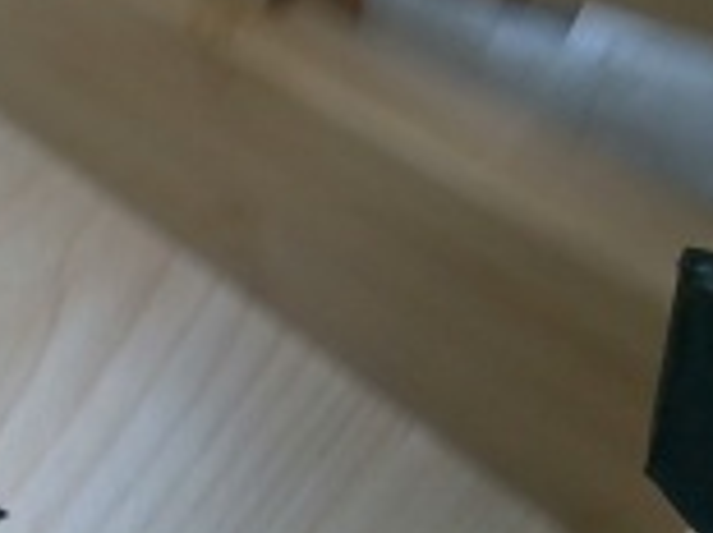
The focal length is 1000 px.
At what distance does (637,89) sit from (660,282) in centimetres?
2.8

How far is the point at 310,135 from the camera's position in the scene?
0.464ft

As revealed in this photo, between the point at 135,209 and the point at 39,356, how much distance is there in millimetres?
39

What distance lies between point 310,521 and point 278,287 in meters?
0.04

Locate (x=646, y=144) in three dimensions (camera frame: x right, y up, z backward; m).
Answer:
(0.033, 0.014, -0.122)

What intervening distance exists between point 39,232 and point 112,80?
5.5 cm

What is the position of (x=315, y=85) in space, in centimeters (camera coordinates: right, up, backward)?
(-0.6, 2.4, -13.3)

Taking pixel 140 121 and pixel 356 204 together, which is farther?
pixel 140 121

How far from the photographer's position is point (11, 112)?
23.0cm

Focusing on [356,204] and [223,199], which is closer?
[356,204]

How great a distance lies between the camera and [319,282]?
0.17 meters

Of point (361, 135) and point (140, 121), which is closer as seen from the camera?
point (361, 135)

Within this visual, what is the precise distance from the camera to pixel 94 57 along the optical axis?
176 mm

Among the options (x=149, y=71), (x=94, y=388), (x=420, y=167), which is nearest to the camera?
(x=420, y=167)

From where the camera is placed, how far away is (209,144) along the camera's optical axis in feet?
0.55

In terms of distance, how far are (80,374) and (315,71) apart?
0.09m

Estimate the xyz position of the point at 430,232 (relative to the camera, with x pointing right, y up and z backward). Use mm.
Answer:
(9, 4, -136)

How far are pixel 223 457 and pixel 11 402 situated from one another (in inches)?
1.79

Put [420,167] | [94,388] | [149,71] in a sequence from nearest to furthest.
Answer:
[420,167], [149,71], [94,388]

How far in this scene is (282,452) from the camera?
0.18 meters

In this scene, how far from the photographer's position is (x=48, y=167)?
0.748 feet

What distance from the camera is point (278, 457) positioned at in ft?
0.60

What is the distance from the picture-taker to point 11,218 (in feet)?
0.72
